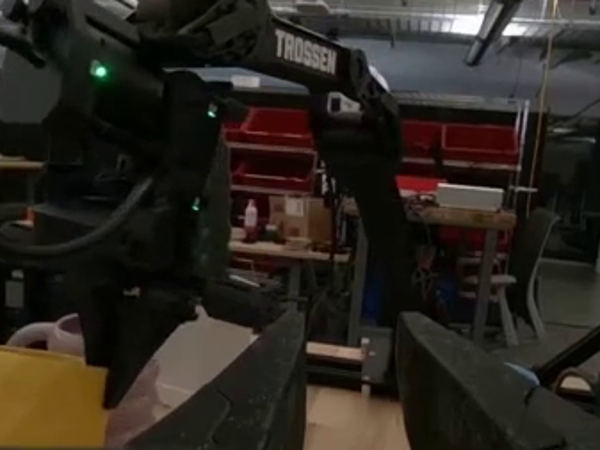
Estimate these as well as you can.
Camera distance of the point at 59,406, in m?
~0.36 m
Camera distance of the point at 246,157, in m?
~3.77 m
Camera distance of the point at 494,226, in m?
~2.51 m
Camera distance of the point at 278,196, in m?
~3.25 m
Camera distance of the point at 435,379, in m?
~0.08 m
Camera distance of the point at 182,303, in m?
~0.35 m
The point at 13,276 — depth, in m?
~3.37 m
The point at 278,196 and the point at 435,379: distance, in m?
~3.17 m
